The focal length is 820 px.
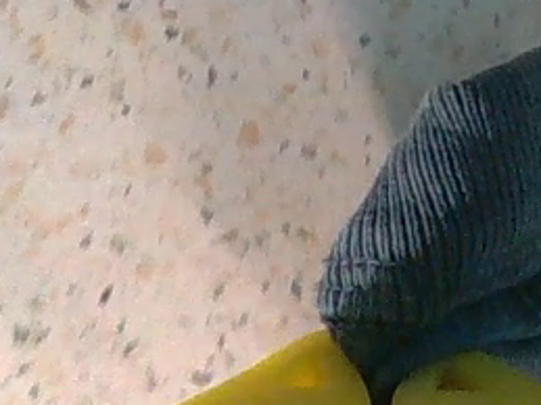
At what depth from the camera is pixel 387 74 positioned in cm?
15.2

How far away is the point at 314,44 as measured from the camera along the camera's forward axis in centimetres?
14.6

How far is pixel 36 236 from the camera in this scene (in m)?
0.148

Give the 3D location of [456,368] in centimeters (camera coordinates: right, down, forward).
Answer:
(1.9, 1.6, 8.3)

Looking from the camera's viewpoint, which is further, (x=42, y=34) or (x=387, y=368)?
(x=42, y=34)

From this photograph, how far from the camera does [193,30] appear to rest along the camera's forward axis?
13.9cm

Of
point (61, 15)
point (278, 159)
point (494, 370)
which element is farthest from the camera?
point (278, 159)

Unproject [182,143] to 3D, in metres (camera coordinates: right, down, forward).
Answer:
(-0.015, -0.011, 0.148)

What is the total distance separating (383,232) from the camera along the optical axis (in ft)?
0.297

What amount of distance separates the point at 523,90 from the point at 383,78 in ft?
0.188

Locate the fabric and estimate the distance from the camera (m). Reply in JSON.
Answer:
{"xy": [485, 213], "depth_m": 0.093}

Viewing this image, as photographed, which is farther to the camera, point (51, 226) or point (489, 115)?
point (51, 226)

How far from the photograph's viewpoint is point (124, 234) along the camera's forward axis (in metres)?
0.153

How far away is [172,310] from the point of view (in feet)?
0.535

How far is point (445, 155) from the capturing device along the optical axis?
0.093 m

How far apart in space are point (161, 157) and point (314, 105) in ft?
0.096

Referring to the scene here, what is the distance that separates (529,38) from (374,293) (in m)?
0.091

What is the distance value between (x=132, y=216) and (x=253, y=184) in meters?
0.023
